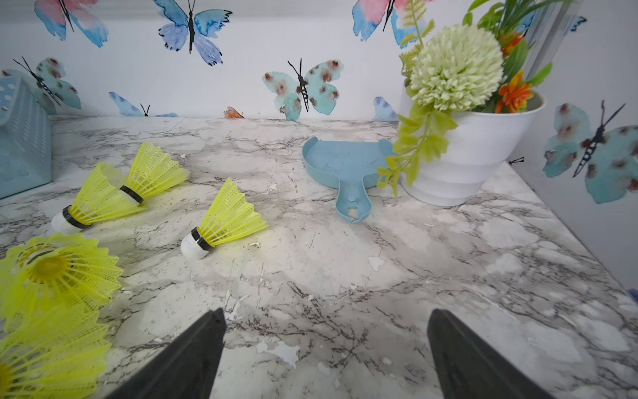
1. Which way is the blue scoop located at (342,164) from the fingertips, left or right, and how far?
right: 3.1 cm
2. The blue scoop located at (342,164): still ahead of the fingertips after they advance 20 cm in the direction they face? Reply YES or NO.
YES
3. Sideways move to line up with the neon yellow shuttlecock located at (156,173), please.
left: 20.4 cm
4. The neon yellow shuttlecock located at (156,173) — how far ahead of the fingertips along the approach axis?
19.3 cm
